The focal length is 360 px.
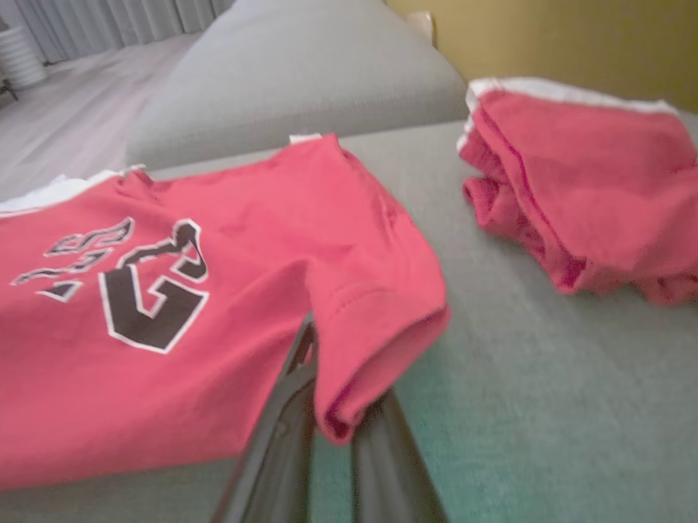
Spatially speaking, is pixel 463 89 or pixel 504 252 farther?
pixel 463 89

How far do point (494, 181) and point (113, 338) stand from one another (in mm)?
225

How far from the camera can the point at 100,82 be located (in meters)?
2.30

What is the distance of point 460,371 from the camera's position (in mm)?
155

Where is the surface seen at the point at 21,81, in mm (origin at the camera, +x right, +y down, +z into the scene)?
(-2405, -1333, 2506)

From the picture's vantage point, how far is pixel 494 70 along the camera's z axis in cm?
54.0

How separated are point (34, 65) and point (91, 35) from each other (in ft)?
2.40

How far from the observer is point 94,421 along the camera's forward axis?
0.12 meters

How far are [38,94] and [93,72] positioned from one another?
42.5cm

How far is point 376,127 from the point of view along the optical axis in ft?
1.78

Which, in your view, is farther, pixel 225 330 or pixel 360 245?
pixel 360 245

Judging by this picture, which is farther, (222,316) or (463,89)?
(463,89)

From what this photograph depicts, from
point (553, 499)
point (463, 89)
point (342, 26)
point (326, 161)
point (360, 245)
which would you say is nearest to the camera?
point (553, 499)

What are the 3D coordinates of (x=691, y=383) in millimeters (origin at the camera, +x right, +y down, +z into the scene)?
(141, 50, 146)

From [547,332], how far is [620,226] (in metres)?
0.05

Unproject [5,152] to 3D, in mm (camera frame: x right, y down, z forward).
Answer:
(-1629, -526, 1598)

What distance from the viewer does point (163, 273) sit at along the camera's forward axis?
191 mm

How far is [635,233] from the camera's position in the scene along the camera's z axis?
0.509 feet

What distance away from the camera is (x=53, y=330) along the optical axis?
0.16m

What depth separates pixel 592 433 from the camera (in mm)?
134

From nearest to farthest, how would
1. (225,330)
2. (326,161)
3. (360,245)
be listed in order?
(225,330), (360,245), (326,161)

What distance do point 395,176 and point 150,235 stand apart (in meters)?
0.18

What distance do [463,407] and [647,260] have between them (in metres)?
0.10
